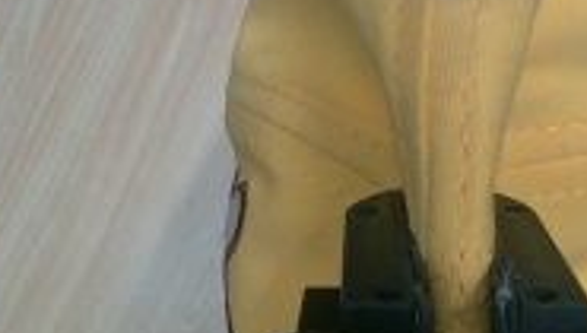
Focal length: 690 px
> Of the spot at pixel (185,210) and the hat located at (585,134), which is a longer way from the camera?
the spot at pixel (185,210)
